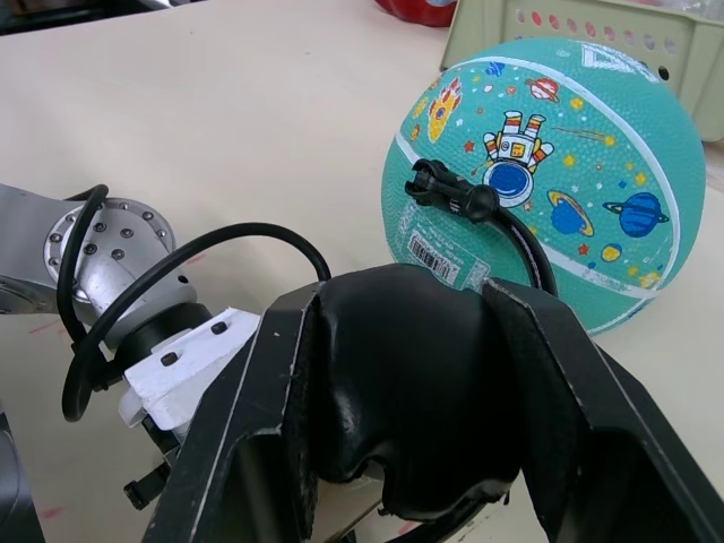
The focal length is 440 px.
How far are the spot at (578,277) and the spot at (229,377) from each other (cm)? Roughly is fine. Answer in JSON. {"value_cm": 18}
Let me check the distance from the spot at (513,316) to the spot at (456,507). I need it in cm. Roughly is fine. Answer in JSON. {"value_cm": 3}
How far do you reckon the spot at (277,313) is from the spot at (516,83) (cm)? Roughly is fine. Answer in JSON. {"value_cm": 18}
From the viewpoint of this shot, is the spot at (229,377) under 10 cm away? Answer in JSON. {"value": true}
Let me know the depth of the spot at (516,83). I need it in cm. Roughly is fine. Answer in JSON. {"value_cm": 20}
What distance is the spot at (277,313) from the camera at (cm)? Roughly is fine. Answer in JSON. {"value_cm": 8}
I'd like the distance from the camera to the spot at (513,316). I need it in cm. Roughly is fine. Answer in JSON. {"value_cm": 8}
